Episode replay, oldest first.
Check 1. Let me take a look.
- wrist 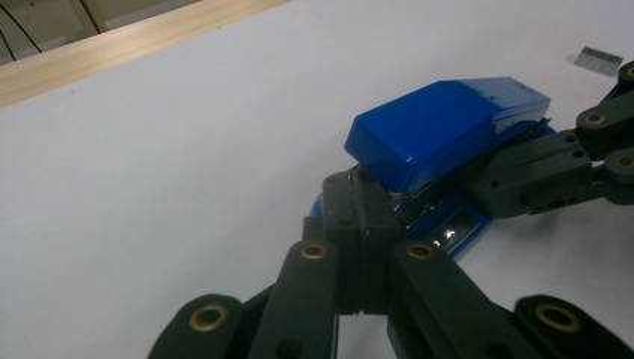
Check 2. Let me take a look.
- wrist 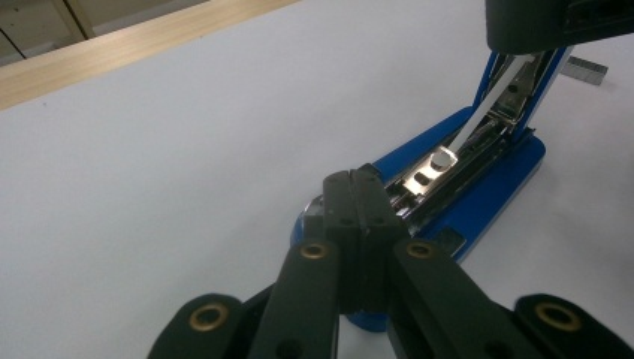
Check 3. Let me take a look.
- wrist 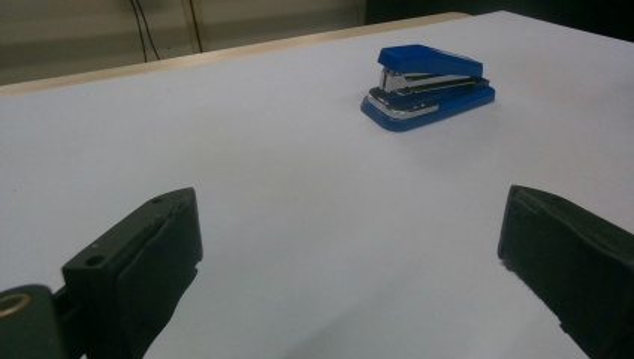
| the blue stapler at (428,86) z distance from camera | 11 inches |
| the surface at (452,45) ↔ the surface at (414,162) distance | 11 inches |
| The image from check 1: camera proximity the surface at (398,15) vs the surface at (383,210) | The surface at (383,210) |
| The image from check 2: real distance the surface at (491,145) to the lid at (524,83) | 1 inch |
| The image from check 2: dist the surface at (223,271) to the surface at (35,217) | 4 inches |
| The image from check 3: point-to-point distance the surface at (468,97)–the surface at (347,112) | 5 inches |
